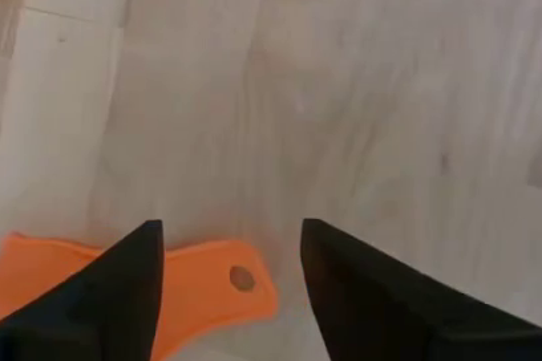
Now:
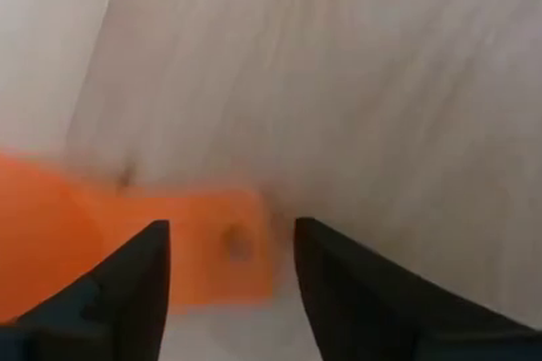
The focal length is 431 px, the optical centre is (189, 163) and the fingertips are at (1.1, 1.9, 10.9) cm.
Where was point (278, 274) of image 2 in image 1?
[278, 301]
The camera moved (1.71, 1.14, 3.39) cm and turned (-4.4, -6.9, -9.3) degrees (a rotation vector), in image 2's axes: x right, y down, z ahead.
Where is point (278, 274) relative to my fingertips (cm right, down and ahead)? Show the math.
Match in image 1: (278, 301)
Lens distortion: small
Corrected for the turn = (278, 301) rotated by (4.4, 6.9, 9.3) degrees = (310, 286)
Disparity in x = 310 - 278 = 32 px
Pixels from centre = 310 - 189 = 121 px
Depth = (focal length * move right - pixels from centre * move ahead) / disparity = (431 * 1.71 - 121 * 3.39) / 32 = (737.01 - 410.19) / 32 = 326.82 / 32 = 10.2 cm
Right of the camera = (x - centre x) * depth / focal length = (278 - 189) * 10.2 / 431 = 2.1 cm
Down from the camera = (y - centre y) * depth / focal length = (274 - 163) * 10.2 / 431 = 2.6 cm
From the fingertips = (right, down, depth) - fingertips = (2.1, 2.6, 10.2) - (1.1, 1.9, 10.9) = (1.0, 0.7, -0.7) cm
Would the fingertips close on that exact spot? yes
